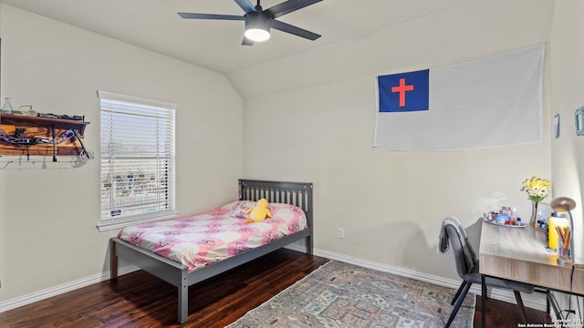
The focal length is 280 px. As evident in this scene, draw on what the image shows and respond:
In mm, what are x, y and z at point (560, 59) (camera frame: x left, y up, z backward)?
(-1887, 734, -1937)

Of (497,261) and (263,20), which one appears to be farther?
(263,20)

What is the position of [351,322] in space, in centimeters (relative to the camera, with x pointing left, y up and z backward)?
(-49, -129, -224)

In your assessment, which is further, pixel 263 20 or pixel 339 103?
pixel 339 103

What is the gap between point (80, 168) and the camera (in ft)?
9.42

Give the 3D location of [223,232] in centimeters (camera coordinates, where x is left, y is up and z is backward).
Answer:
(72, -72, -287)

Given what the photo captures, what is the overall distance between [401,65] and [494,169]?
1.45 metres

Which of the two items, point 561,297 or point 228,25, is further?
point 228,25

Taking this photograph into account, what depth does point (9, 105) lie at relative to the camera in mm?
2439

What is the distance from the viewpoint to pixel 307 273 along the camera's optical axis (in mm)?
3221

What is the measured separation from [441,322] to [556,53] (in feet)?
7.54

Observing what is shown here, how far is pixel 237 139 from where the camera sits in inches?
182

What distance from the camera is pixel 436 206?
2967 mm

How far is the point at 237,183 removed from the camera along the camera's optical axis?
4617mm

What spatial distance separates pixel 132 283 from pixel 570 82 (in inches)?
157

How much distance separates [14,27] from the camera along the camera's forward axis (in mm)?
2463

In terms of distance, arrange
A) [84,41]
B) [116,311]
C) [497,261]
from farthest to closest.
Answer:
[84,41] > [116,311] > [497,261]

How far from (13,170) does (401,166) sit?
3833 millimetres

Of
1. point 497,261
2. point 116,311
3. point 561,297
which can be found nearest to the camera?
point 497,261

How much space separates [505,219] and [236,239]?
2.46 meters

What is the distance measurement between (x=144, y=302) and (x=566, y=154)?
349cm

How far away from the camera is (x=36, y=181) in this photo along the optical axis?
102 inches

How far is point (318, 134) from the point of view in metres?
3.85
